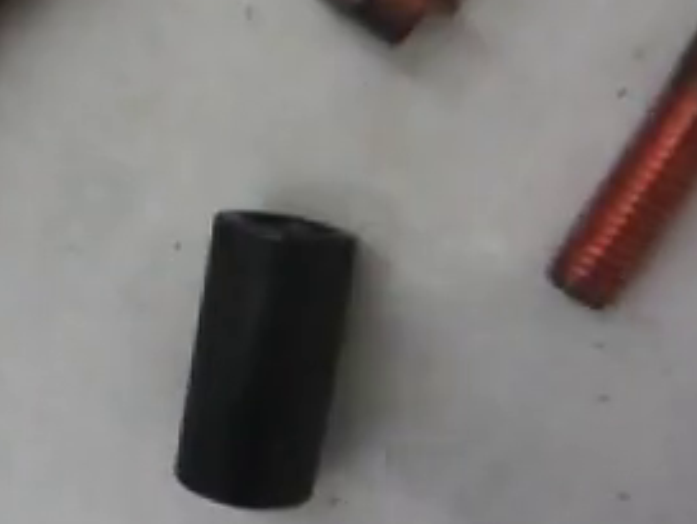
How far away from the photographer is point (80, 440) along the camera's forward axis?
0.17 meters

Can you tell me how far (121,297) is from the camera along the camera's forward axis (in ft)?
0.53

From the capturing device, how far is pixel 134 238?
161 mm

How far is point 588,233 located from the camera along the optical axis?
0.497 ft

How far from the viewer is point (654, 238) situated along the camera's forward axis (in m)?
0.15

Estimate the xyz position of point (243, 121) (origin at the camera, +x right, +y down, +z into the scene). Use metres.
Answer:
(-0.013, -0.018, 0.159)

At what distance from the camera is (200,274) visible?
0.16 metres

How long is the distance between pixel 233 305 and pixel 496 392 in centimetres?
3.6

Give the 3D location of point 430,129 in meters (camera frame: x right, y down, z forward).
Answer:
(0.010, -0.016, 0.156)

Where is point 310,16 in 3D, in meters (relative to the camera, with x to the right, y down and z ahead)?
(-0.005, -0.030, 0.157)

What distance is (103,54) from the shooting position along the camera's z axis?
0.524ft

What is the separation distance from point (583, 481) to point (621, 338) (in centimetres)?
1.9

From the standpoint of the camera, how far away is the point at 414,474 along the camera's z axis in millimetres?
160

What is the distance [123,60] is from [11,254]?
3.0 centimetres

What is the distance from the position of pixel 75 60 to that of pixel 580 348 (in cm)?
7.4

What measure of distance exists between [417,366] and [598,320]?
23 millimetres

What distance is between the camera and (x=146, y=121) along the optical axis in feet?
0.53
